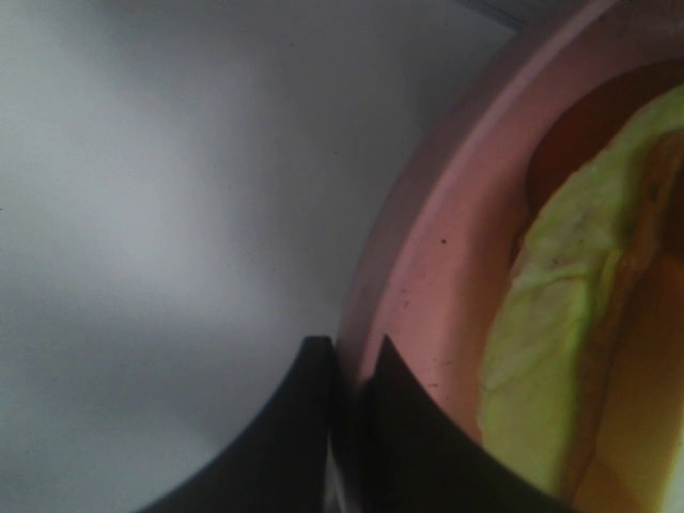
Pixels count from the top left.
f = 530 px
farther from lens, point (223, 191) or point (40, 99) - point (223, 191)
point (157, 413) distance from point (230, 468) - 16.5 centimetres
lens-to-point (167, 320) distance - 20.8 centimetres
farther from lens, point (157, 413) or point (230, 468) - point (157, 413)
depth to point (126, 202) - 19.0 centimetres
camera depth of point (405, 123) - 24.1 centimetres
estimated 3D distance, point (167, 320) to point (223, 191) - 5.5 centimetres
